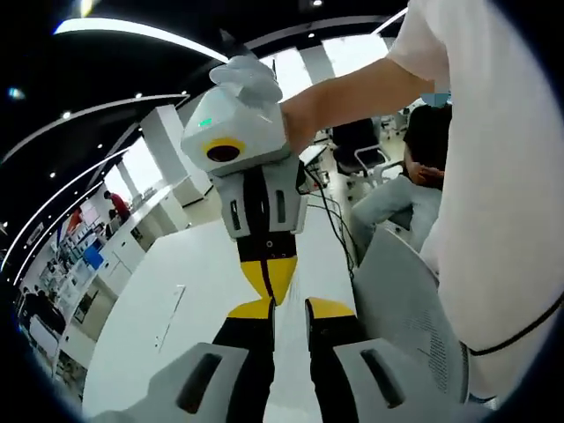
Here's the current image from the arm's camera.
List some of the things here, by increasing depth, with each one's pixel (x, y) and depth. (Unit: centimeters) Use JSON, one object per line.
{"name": "black office chair", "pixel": [358, 149], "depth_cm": 157.0}
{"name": "white cabinet", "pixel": [169, 214], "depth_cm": 271.3}

